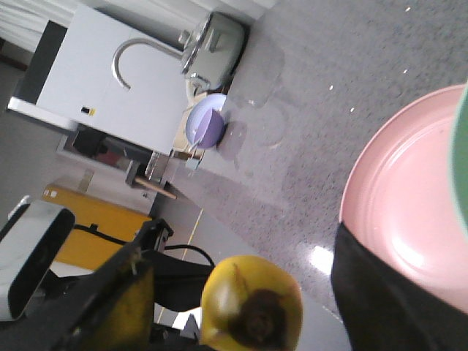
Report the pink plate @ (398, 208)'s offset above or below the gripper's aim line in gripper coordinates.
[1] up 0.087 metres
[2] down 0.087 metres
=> [2]
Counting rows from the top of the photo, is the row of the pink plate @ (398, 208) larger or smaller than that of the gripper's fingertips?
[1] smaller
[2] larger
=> [1]
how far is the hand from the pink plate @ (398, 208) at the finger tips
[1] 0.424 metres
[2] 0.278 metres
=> [2]
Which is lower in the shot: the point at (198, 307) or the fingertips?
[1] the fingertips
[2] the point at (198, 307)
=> [2]
